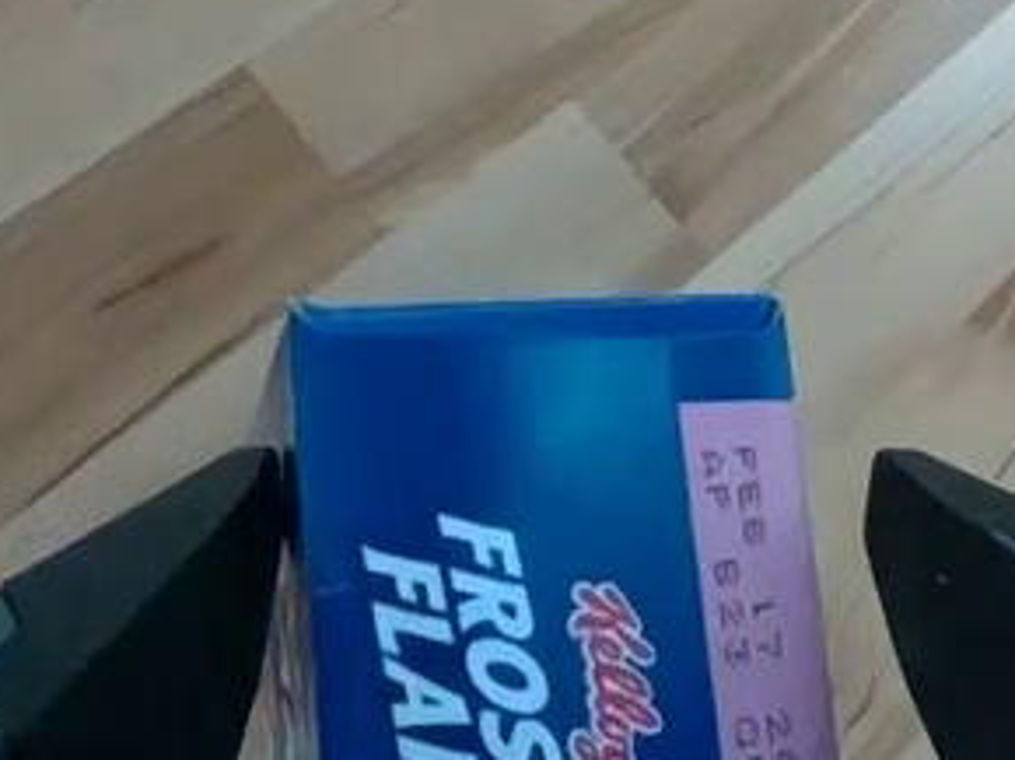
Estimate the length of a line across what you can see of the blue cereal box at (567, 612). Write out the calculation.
Actual size ≈ 4.2 cm
Edge pixels: (292, 612), (820, 612)
Size in the image = 820 - 292 = 528 px
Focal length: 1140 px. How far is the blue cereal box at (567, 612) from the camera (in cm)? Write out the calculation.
Depth = focal length × actual size / size in the image = 1140 × 4.2 / 528 = 9.1 cm
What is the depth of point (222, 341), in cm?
20.9
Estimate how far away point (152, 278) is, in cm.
20.9
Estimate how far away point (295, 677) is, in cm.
9.4
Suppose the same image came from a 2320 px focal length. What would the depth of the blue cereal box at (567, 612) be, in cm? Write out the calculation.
Depth = focal length × actual size / size in the image = 2320 × 4.2 / 528 = 18.5 cm
